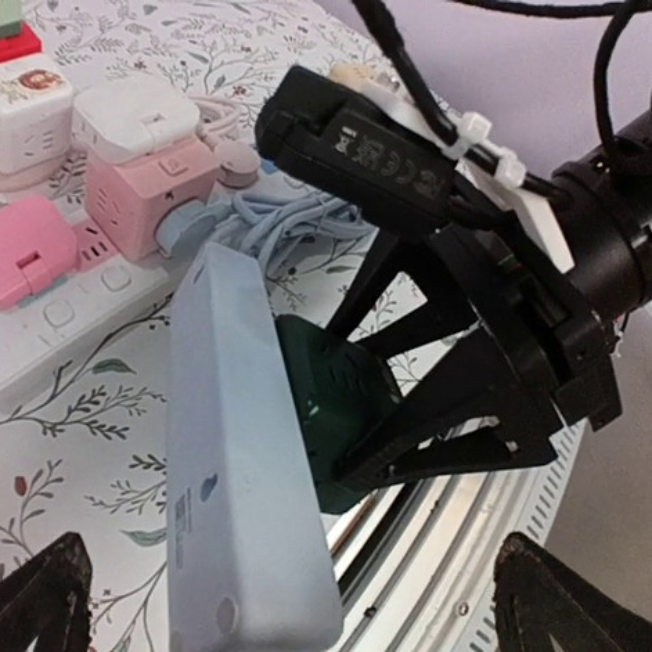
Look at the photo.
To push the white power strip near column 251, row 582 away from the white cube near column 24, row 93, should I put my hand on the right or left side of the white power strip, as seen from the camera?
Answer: Left
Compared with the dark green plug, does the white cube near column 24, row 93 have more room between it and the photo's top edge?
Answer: No
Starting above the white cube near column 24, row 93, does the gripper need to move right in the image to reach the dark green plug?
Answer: Yes
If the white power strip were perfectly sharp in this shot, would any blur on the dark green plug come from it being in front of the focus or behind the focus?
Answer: Behind the focus
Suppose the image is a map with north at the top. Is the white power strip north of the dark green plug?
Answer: No
